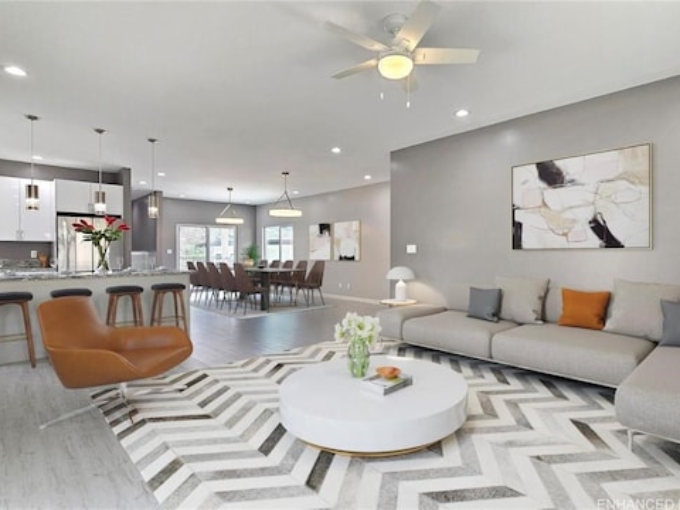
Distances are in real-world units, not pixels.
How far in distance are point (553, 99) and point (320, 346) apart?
3.77m

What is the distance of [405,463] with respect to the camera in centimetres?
214

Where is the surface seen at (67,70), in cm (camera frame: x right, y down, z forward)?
(-228, -156, 352)

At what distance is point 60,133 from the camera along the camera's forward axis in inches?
213

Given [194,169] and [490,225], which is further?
[194,169]

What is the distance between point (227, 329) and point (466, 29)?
5.00 meters

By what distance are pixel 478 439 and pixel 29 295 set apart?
456 cm

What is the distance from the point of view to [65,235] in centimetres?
697

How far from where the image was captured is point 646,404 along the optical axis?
2053mm

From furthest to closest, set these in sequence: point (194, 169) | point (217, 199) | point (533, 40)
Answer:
point (217, 199) > point (194, 169) > point (533, 40)

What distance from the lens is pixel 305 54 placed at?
10.2 ft

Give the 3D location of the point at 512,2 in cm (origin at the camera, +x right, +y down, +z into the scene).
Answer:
(107, -157, 236)

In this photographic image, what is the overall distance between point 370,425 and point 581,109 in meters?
3.85

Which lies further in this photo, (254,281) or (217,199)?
(217,199)

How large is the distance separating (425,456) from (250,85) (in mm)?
3362

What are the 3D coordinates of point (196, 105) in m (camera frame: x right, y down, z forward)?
(-1.49, -1.57, 4.27)

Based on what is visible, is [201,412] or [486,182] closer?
[201,412]

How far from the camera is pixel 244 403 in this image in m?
3.12

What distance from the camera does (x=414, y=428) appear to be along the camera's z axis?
2.09 metres

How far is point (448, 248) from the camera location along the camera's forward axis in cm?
519

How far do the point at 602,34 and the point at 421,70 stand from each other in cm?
135

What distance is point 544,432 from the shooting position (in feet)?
8.08

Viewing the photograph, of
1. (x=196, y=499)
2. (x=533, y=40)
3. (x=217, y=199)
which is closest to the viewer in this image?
(x=196, y=499)
